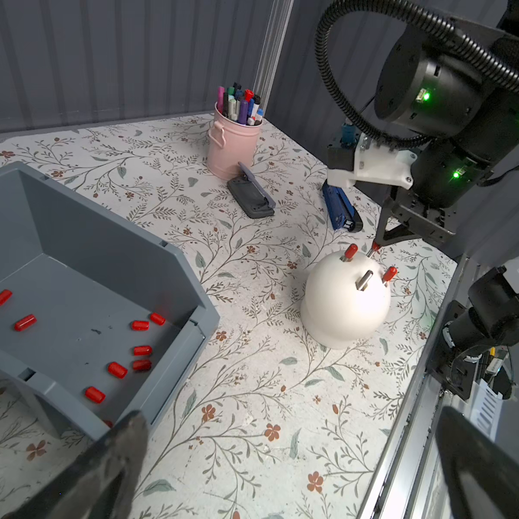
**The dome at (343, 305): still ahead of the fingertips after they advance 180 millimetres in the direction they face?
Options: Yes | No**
Yes

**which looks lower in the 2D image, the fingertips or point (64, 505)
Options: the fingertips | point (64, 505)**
point (64, 505)

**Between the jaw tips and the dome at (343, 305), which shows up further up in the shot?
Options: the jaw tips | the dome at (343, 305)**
the dome at (343, 305)

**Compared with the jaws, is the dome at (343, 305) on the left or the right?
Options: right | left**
right

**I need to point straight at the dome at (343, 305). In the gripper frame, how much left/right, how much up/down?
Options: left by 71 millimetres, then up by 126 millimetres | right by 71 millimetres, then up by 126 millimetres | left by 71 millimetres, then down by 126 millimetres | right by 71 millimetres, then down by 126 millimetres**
right by 71 millimetres, then down by 126 millimetres

